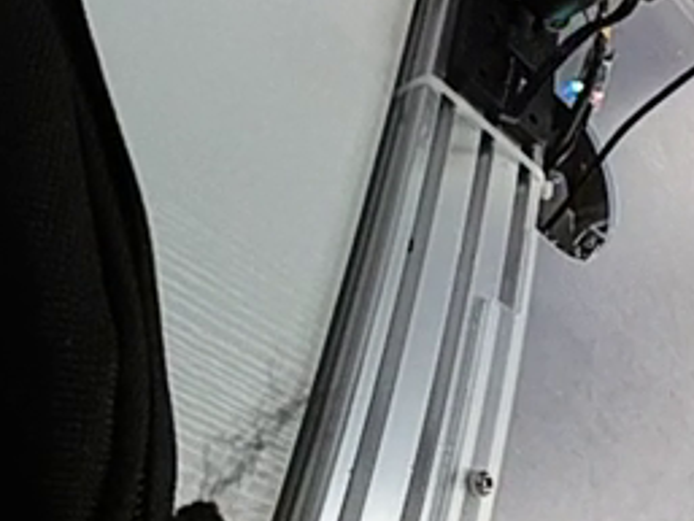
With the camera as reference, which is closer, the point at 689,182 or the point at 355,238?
the point at 355,238

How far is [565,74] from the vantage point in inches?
20.20

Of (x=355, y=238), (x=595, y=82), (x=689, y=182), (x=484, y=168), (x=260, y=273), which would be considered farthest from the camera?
(x=689, y=182)

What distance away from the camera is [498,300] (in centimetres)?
42.1

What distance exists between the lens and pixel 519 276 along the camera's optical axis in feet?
1.435

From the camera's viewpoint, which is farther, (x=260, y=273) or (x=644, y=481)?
(x=644, y=481)

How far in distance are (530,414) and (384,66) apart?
0.583 feet

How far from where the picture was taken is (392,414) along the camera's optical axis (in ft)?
1.190

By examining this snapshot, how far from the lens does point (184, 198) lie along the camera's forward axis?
13.05 inches

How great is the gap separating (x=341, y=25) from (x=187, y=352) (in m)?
0.179

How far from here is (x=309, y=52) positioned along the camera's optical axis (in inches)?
15.57

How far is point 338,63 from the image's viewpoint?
0.407m

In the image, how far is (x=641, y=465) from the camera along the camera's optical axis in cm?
48.1

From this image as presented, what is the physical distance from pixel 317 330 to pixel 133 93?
11.6 centimetres

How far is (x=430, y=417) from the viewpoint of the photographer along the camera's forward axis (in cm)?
37.5

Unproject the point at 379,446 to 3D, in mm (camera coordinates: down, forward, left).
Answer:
(72, 353, -13)

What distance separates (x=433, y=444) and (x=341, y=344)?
5.7cm

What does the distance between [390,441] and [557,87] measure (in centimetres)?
24.2

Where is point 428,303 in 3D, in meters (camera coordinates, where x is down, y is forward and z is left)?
(0.018, 0.391, -0.034)

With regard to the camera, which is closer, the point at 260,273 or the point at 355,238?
the point at 260,273

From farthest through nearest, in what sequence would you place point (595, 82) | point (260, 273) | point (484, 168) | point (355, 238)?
point (595, 82) > point (484, 168) > point (355, 238) > point (260, 273)

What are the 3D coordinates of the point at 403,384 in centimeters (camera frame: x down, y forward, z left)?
(5.0, 36.9, -2.3)

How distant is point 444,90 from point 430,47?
26 mm
